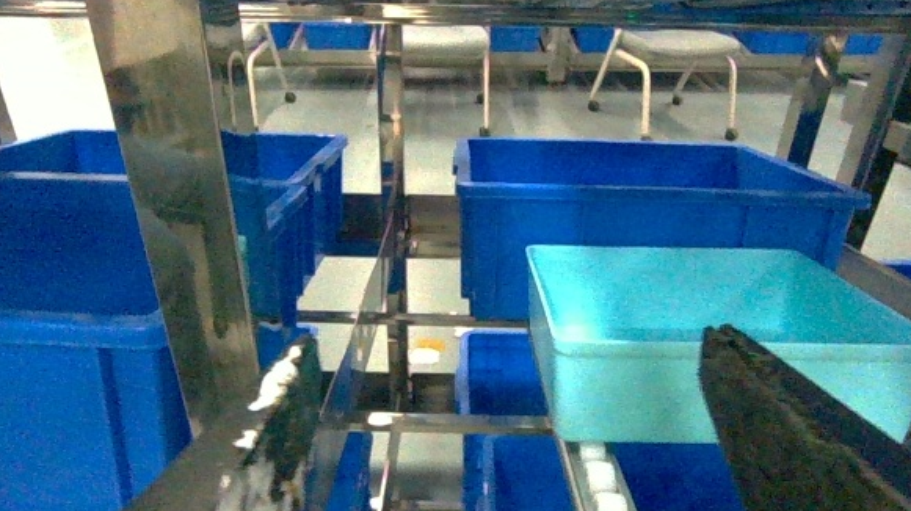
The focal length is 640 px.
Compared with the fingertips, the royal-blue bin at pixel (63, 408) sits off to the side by 10 inches left.
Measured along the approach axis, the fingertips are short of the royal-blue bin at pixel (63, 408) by 8 inches.
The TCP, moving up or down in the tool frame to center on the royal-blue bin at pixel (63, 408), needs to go 9 inches down.
